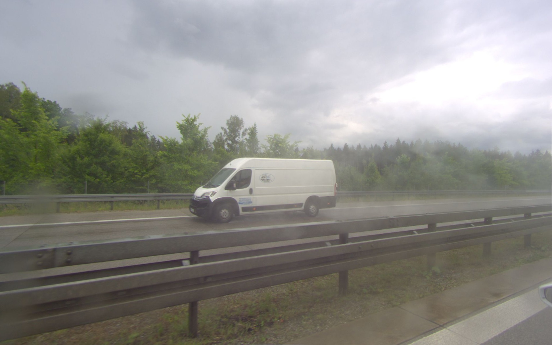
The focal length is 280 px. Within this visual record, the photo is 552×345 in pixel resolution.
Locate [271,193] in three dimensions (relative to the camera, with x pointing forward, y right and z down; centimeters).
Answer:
(1136, -26, 73)

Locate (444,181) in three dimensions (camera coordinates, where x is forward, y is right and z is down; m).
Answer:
(33.17, 19.43, 0.74)

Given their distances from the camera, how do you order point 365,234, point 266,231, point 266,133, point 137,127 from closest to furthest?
point 266,231, point 365,234, point 137,127, point 266,133

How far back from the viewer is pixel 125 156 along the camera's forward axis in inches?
673

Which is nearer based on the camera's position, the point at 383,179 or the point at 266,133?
the point at 266,133

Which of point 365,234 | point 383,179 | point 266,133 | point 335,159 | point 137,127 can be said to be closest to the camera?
point 365,234

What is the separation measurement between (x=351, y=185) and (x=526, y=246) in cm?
747

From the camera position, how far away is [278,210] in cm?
1165

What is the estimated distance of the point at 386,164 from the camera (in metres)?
28.6

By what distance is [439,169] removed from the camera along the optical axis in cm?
3374

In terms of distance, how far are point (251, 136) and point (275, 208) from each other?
10544 millimetres

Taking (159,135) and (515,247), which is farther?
(159,135)

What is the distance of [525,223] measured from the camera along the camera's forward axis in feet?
20.3

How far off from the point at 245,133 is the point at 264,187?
10502 millimetres

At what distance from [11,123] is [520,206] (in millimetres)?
19387

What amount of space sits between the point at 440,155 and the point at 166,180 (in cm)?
3090

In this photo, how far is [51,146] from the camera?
48.5 feet

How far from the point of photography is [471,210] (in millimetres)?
5381

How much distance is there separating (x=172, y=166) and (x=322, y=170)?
9.75 m

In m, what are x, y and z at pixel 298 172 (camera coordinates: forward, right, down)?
(12.04, 0.85, -0.09)

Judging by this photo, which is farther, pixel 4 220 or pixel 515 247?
pixel 4 220

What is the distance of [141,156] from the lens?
17036mm

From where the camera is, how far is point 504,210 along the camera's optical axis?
6.09 metres
